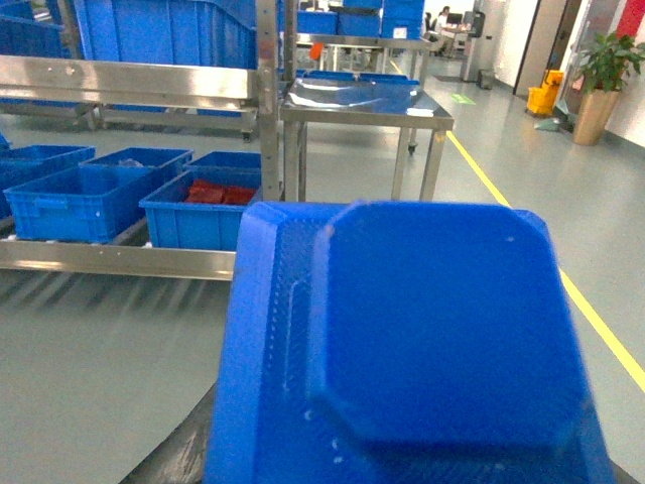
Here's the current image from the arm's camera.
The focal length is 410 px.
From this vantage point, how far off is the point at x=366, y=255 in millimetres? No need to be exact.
About 65 mm.
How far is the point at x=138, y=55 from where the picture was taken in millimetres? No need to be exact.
About 1011 mm.
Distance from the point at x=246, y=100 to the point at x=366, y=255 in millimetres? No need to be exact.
About 1156 mm.
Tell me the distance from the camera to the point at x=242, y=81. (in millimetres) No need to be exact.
About 1037 mm.
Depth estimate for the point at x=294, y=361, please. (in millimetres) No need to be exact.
About 66 mm.
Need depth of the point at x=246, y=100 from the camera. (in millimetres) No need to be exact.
About 1116 mm.
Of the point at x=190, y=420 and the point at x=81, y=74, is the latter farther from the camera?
Yes.
